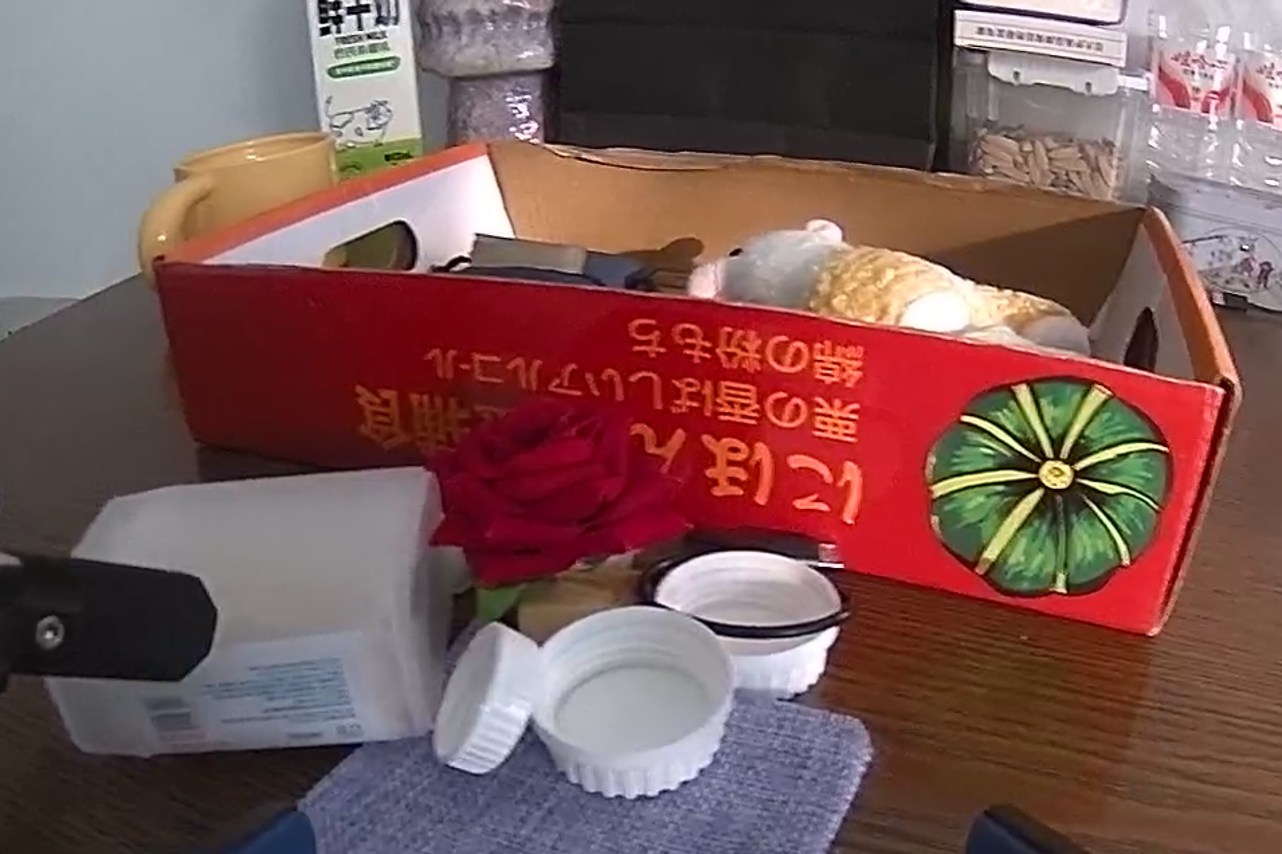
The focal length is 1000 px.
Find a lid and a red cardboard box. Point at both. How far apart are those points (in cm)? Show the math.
Lid: at (489, 701), depth: about 18.2 cm
Red cardboard box: at (1026, 477), depth: about 22.5 cm
Gap across the image: about 12.8 cm
Depth gap = 22.5 - 18.2 = 4.3 cm
Distance = sqrt(gap across the image^2 + depth gap^2) = sqrt(12.8^2 + 4.3^2) = 13.5 cm
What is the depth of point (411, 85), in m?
0.628
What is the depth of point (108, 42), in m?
0.872
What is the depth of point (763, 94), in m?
0.579
